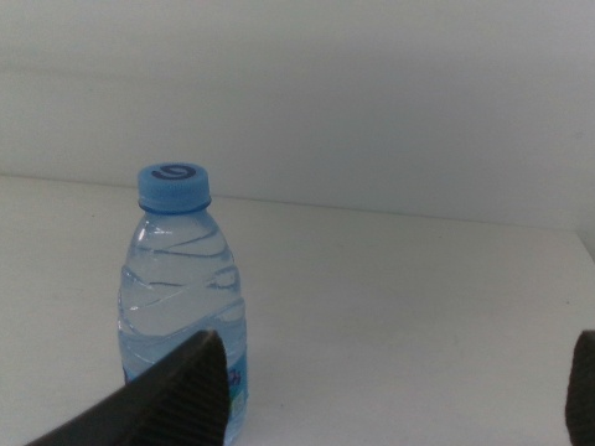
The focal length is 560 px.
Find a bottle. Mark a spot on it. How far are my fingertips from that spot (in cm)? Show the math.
Where the fingertips would meet: pixel (395, 376), depth ≈ 11.9 cm
Bottle: pixel (180, 299), depth ≈ 27.5 cm
Forward = object depth − fingertip depth = 27.5 − 11.9 = 15.6 cm
Right of the fingertips ≈ -9.6 cm
Down from the fingertips ≈ 0.4 cm
Straight-line distance = √(forward² + right² + down²) = √(15.6² + (-9.6)² + 0.4²) = 18.3 cm
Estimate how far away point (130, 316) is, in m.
0.28
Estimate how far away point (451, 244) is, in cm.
59.9
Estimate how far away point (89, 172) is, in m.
0.66
